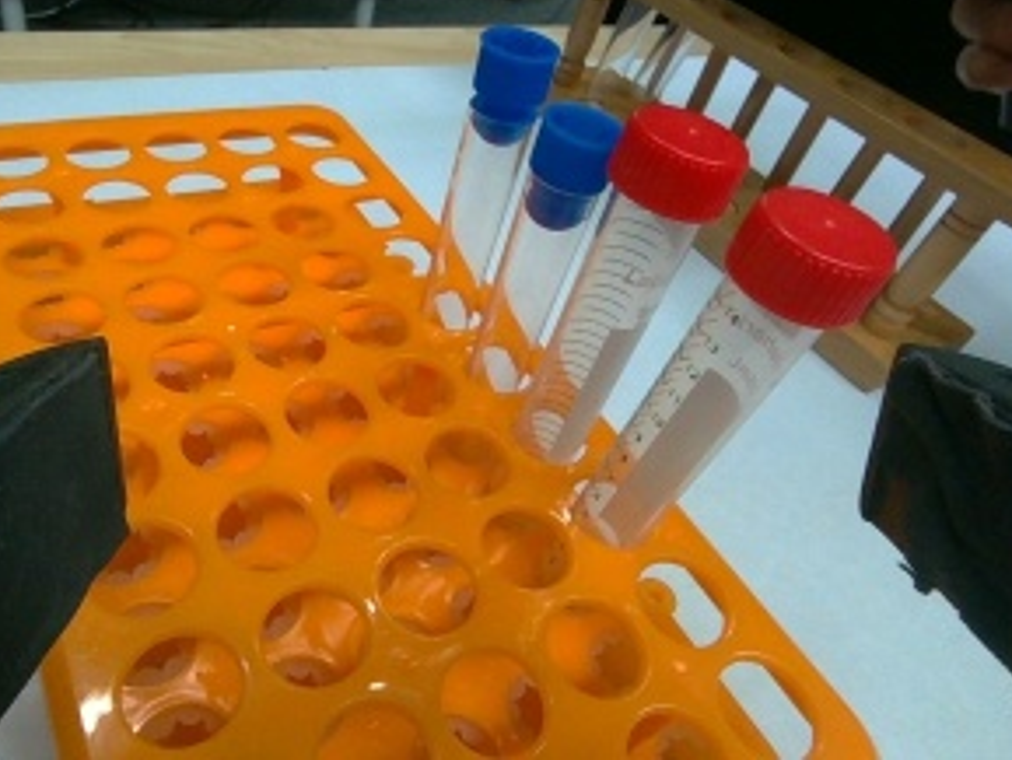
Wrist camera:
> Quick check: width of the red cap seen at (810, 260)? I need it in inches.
about 0.8 inches
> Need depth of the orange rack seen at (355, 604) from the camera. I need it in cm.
about 13.4 centimetres
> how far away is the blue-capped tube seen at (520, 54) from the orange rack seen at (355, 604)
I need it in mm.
about 108 millimetres
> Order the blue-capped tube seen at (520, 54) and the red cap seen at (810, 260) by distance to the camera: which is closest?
the red cap
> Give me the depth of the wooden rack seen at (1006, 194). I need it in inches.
about 9.4 inches
